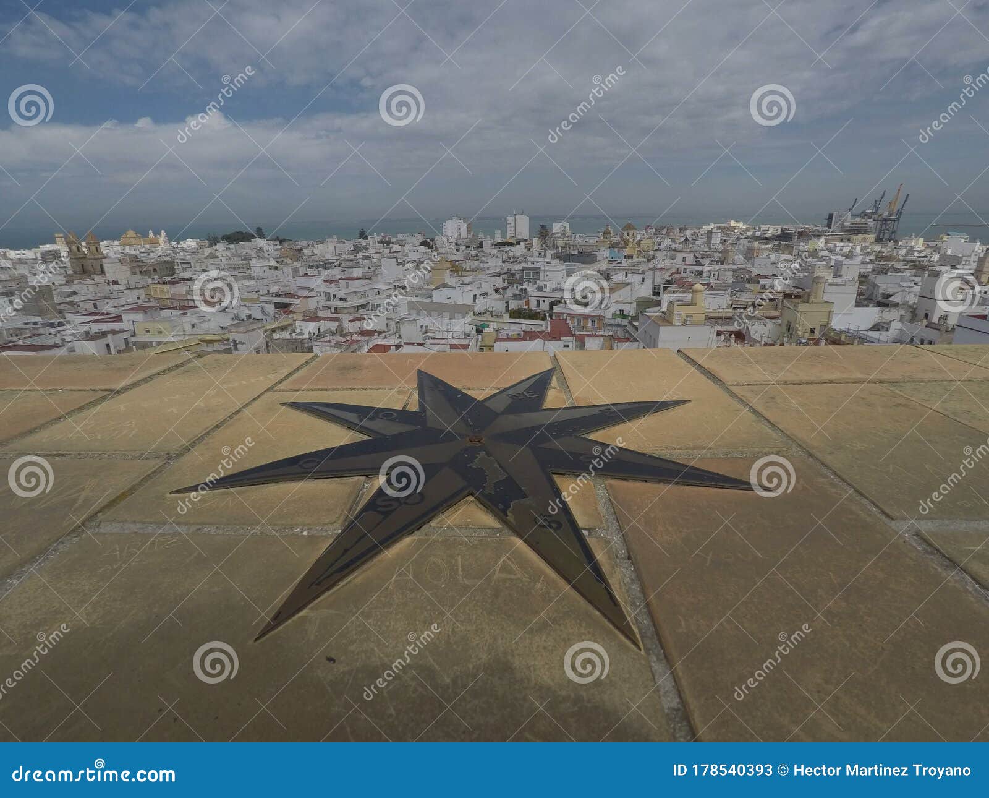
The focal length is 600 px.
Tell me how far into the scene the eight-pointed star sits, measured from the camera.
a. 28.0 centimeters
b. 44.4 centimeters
b. 44.4 centimeters
